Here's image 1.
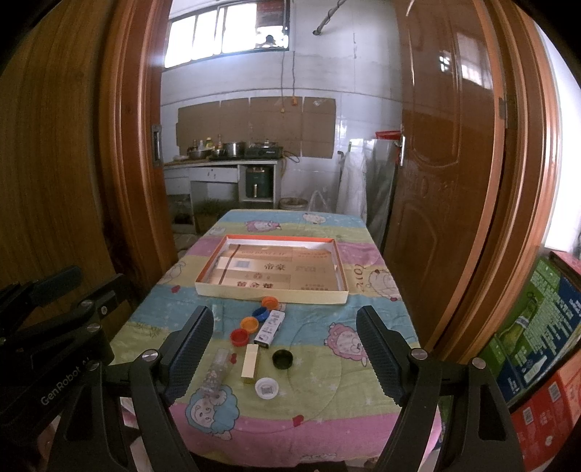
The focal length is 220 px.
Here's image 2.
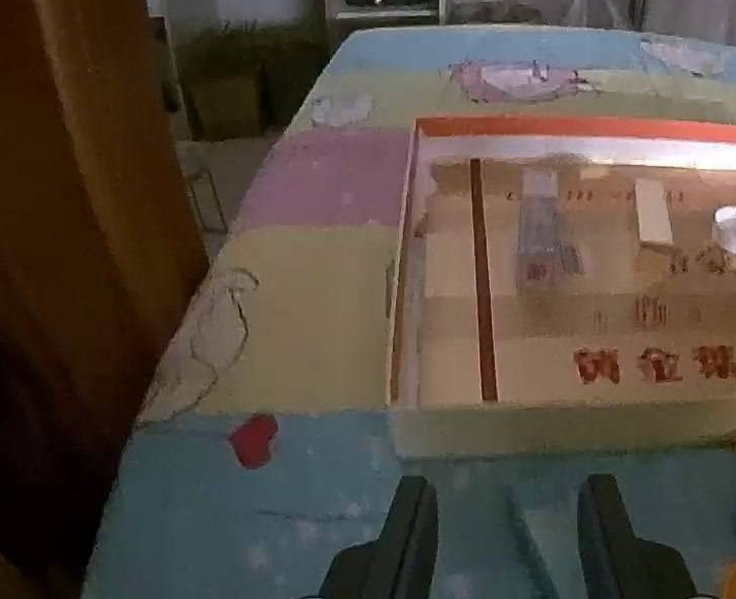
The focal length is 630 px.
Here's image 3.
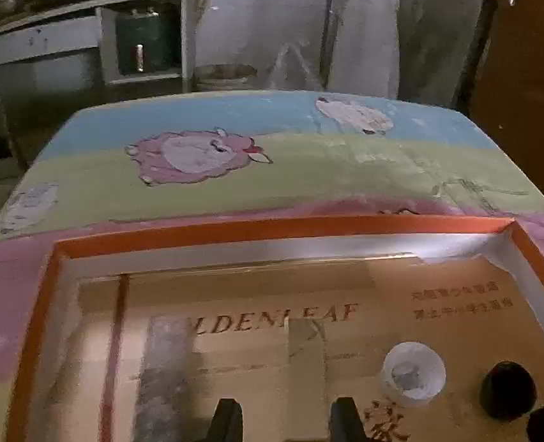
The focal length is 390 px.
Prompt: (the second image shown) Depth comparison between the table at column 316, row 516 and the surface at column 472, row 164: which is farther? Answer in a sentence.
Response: Of the pair the table at column 316, row 516 and the surface at column 472, row 164, the one farther out is the surface at column 472, row 164.

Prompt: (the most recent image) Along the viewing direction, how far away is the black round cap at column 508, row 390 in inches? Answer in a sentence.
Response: Seen from the camera, the black round cap at column 508, row 390 lies at a depth of 6 inches.

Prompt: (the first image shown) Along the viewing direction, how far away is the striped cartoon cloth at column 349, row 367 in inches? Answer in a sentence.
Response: From where the picture was taken, the striped cartoon cloth at column 349, row 367 is about 11 inches away.

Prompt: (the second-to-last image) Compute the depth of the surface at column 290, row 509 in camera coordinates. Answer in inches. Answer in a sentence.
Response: The distance from the camera to the surface at column 290, row 509 comes out to 9 inches.

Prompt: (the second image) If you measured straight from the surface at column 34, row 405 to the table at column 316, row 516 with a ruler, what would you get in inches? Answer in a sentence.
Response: The direct distance between the surface at column 34, row 405 and the table at column 316, row 516 works out to 5 inches.

